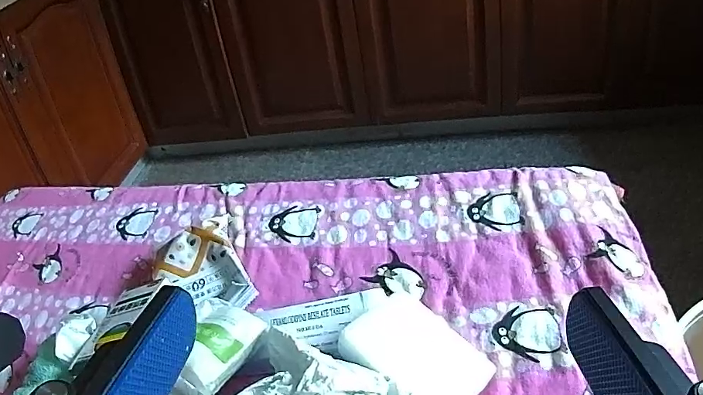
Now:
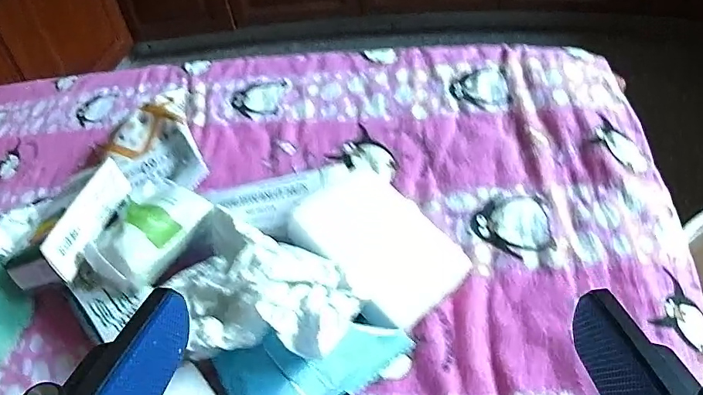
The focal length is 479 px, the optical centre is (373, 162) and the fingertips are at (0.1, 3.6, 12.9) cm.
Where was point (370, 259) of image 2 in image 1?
[412, 369]
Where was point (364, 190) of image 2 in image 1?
[402, 311]
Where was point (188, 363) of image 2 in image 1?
out of view
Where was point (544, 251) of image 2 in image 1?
[556, 354]
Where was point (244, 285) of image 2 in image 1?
out of view
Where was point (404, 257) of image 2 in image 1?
[440, 366]
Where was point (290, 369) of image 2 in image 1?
out of view
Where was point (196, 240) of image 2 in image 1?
[253, 354]
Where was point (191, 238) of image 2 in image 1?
[249, 353]
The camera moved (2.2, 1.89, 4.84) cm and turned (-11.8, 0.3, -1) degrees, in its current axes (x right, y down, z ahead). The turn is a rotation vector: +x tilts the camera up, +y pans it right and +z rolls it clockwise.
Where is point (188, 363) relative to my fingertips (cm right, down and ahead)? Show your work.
In image 1: out of view, so can't triangulate
Estimated depth ≈ 20.5 cm
Right of the camera ≈ -9.0 cm
Down from the camera ≈ 9.7 cm
Offset = (right, down, depth) − fingertips = (-9.0, 9.7, 20.5) − (0.1, 3.6, 12.9) = (-9.1, 6.1, 7.6) cm
If I closed now, would that point be between the fingertips? no
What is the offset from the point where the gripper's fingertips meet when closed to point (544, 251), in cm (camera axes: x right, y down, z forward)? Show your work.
In image 1: (556, 354)
Lens distortion: too large to triangulate
Estimated depth ≈ 27.1 cm
Right of the camera ≈ 10.2 cm
Down from the camera ≈ 5.3 cm
Offset = (right, down, depth) − fingertips = (10.2, 5.3, 27.1) − (0.1, 3.6, 12.9) = (10.1, 1.7, 14.2) cm
If I closed now, would that point be between the fingertips? no
